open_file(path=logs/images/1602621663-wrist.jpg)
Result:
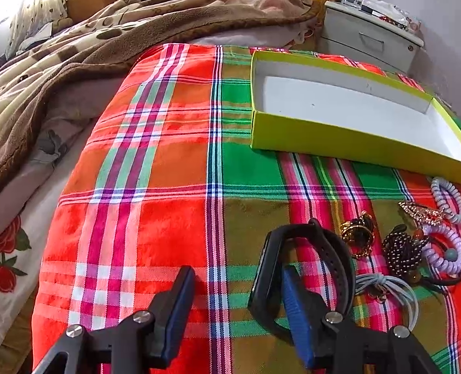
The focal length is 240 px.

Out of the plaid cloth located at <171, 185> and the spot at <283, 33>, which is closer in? the plaid cloth located at <171, 185>
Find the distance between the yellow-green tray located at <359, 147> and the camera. 16.5 centimetres
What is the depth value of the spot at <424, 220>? 13.5 centimetres
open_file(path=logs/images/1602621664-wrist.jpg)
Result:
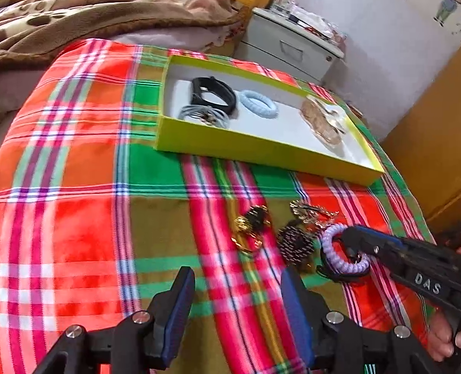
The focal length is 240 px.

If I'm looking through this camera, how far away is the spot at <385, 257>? 14.5 centimetres
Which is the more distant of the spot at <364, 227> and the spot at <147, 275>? the spot at <364, 227>
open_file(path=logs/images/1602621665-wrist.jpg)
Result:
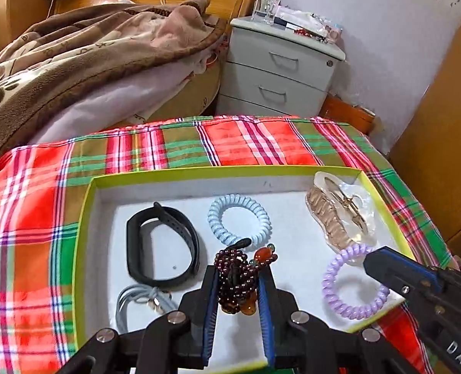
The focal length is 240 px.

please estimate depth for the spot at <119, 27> 69.0 centimetres
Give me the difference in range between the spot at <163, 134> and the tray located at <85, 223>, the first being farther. 11.7 centimetres
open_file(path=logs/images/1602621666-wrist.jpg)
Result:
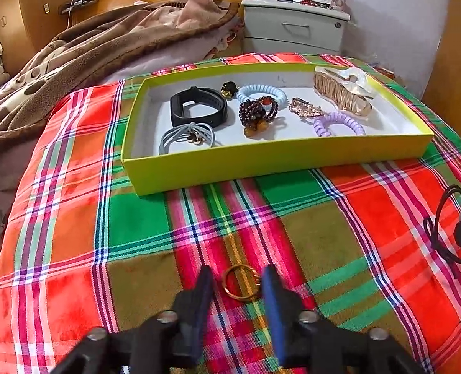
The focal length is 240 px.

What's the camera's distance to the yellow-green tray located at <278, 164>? 16.3 centimetres
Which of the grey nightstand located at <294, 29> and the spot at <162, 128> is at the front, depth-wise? the spot at <162, 128>
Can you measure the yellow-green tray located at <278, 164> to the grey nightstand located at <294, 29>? 83.3 centimetres
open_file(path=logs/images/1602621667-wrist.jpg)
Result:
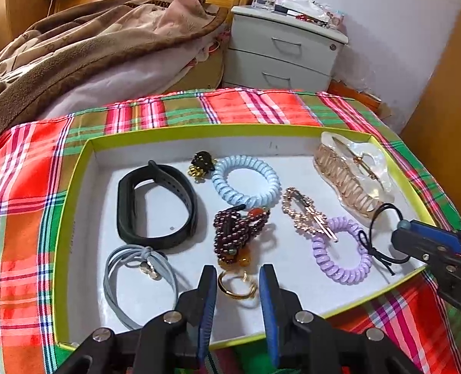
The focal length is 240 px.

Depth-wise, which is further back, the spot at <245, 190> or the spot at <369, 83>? the spot at <369, 83>
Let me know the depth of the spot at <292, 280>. 13.7 centimetres
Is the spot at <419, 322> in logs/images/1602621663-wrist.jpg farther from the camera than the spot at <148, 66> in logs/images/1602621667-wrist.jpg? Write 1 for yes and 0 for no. 0
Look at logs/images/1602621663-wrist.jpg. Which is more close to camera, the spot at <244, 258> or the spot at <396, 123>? the spot at <244, 258>
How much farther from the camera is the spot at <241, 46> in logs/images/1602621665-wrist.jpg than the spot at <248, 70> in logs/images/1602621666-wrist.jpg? 46.6 centimetres
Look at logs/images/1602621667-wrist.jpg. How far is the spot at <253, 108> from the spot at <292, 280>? 19.7 centimetres
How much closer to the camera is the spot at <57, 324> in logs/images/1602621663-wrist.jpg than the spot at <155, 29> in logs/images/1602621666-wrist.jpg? 43.9 centimetres
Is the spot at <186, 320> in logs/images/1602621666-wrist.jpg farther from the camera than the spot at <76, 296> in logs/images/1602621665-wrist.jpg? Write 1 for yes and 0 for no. 0
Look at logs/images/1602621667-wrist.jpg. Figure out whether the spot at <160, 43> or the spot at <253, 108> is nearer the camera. the spot at <253, 108>
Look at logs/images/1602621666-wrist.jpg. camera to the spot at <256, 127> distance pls 19.2 centimetres
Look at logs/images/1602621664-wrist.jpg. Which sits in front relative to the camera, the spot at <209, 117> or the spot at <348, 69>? the spot at <209, 117>
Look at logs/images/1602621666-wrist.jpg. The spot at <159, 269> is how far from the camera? 12.4 centimetres
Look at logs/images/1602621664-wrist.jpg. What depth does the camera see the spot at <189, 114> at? 22.9 centimetres
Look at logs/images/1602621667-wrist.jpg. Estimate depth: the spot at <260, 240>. 15.4 centimetres
